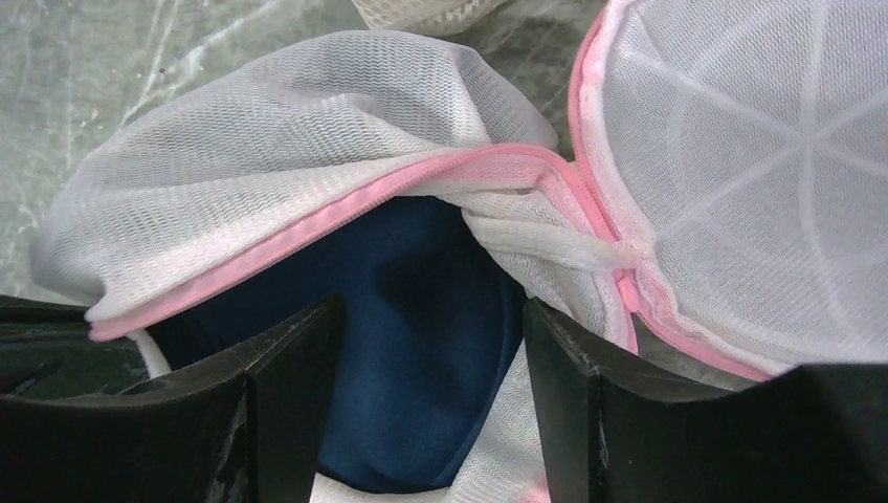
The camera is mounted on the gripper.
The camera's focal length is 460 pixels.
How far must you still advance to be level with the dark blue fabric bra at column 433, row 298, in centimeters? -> 1.4 cm
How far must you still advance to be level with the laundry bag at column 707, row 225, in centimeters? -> 3.1 cm
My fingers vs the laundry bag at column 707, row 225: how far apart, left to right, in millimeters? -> 99 mm to the right
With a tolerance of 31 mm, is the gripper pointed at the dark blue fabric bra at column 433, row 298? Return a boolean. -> true
